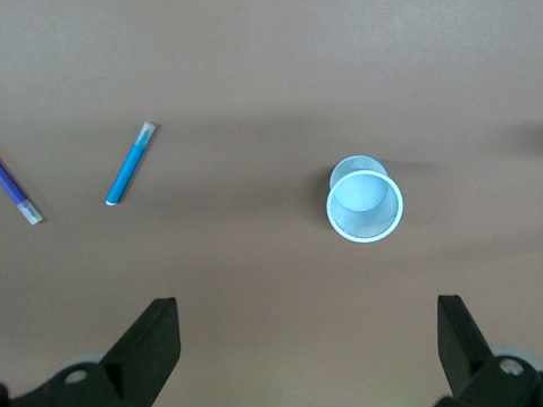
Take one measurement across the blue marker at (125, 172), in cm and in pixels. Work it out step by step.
Actual span ~ 13.2 cm
Edge pixels: (110, 204), (151, 122)
Span in pixels = sqrt((151 - 110)**2 + (204 - 122)**2) = 92 px
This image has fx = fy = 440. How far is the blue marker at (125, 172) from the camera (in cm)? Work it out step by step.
Distance = focal length * actual span / span in pixels = 440 * 13.2 / 92 = 63.1 cm
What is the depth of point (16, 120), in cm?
60.5
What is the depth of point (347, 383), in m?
0.676
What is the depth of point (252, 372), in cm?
67.5
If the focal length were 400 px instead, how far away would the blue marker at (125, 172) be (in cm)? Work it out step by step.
Distance = focal length * actual span / span in pixels = 400 * 13.2 / 92 = 57.4 cm
